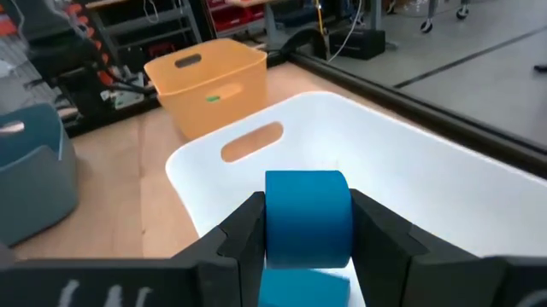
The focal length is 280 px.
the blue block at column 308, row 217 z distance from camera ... 9.0 cm
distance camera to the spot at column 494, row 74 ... 191.3 cm
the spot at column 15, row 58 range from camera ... 200.1 cm
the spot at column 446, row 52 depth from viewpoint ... 233.1 cm
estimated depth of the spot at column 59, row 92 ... 43.1 cm
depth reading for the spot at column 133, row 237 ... 24.3 cm
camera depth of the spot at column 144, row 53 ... 352.2 cm
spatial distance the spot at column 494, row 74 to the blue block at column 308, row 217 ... 244.6 cm
